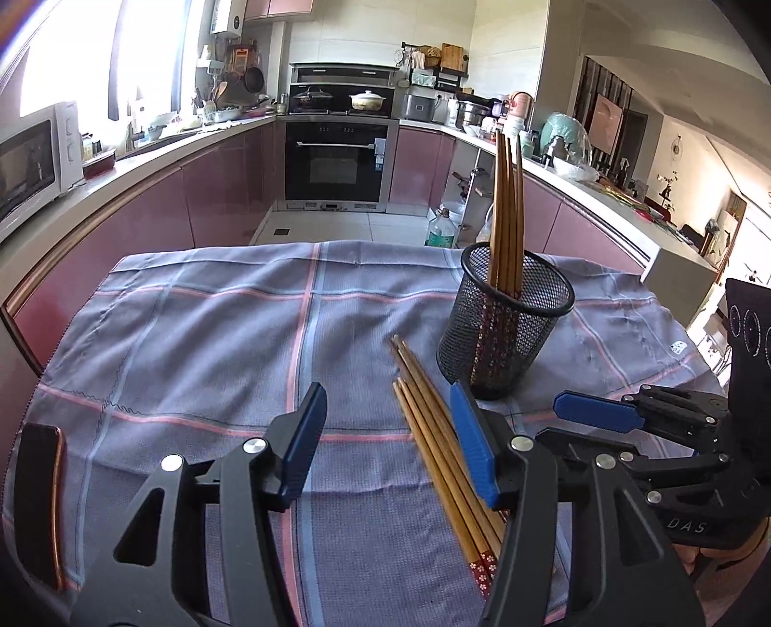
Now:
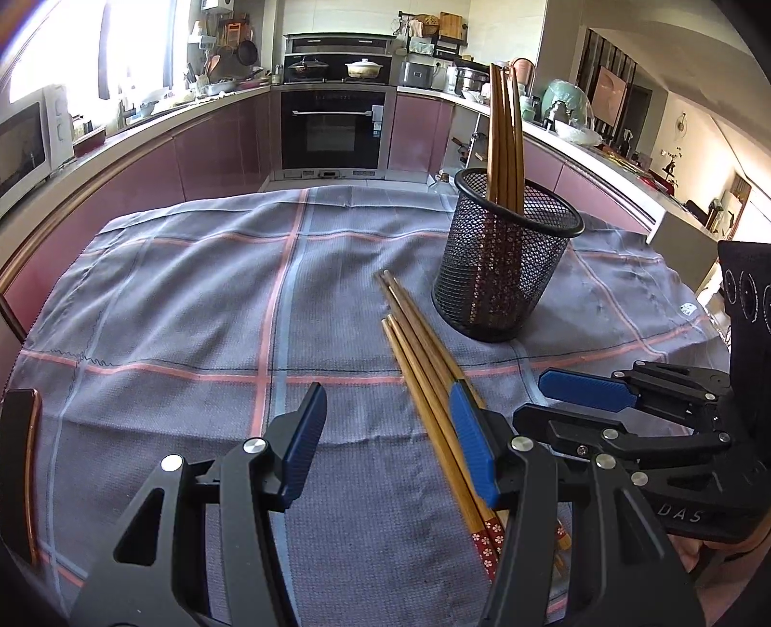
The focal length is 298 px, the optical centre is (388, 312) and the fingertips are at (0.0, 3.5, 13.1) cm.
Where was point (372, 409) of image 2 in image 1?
[385, 463]
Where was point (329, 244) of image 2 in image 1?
[342, 305]
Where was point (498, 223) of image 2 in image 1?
[497, 304]
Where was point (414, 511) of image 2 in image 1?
[422, 546]
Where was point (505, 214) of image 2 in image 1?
[504, 300]
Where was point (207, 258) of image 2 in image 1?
[228, 313]
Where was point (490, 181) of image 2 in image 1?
[492, 257]
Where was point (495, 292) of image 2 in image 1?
[493, 357]
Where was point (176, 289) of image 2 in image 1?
[199, 343]
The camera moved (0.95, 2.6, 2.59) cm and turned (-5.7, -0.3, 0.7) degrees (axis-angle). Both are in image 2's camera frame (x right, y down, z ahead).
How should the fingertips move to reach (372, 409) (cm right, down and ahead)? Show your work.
Match in image 1: (385, 463)
Lens distortion: too large to triangulate
Estimated depth ≈ 15.8 cm
Right of the camera ≈ -0.9 cm
Down from the camera ≈ 5.4 cm
From the fingertips = (right, down, depth) − fingertips = (-0.9, 5.4, 15.8) − (0.0, 3.5, 13.1) = (-0.9, 1.9, 2.7) cm
Would closing now pinch that exact spot? no
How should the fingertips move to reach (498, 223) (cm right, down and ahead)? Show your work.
Match in image 1: (497, 304)
Lens distortion: too large to triangulate
Estimated depth ≈ 14.8 cm
Right of the camera ≈ 5.9 cm
Down from the camera ≈ -4.8 cm
From the fingertips = (right, down, depth) − fingertips = (5.9, -4.8, 14.8) − (0.0, 3.5, 13.1) = (5.9, -8.3, 1.7) cm
Would closing now pinch that exact spot? no
